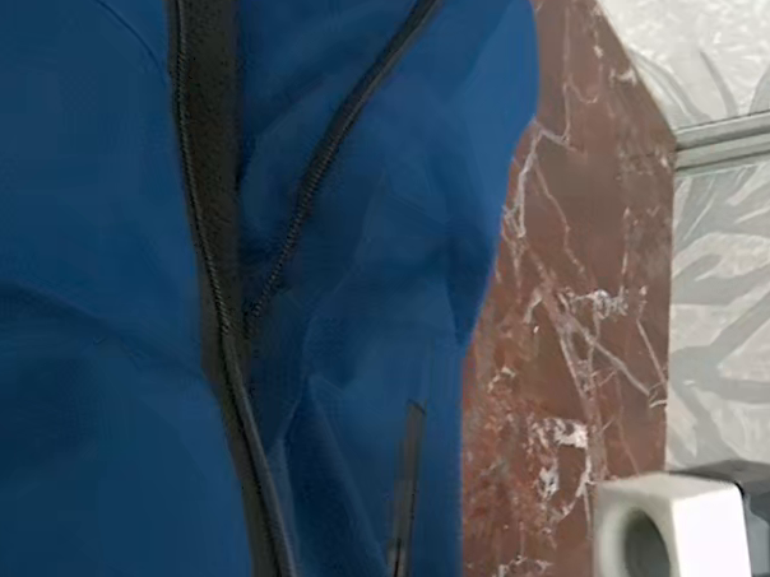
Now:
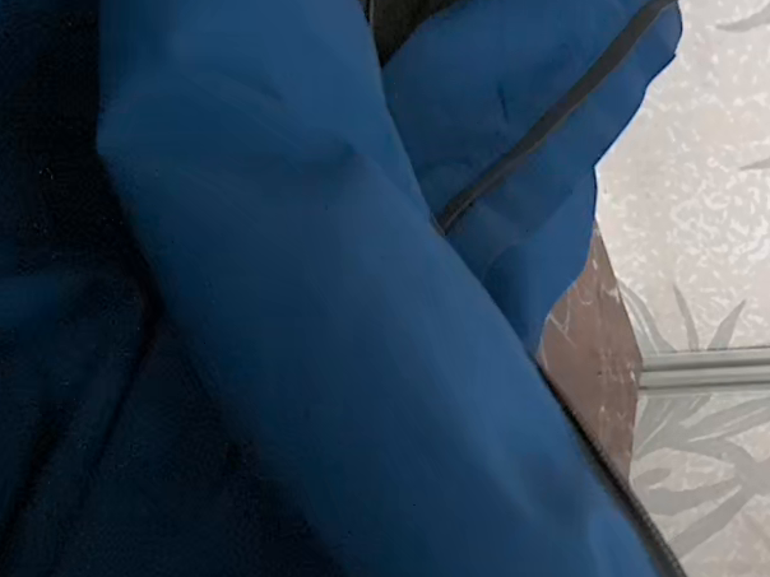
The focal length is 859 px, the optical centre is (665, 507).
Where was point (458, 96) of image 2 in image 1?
out of view
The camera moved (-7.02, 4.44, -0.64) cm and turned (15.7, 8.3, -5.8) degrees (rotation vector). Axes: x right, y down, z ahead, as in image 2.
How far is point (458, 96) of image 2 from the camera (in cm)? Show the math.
In image 1: out of view, so can't triangulate
Estimated depth ~ 33.7 cm
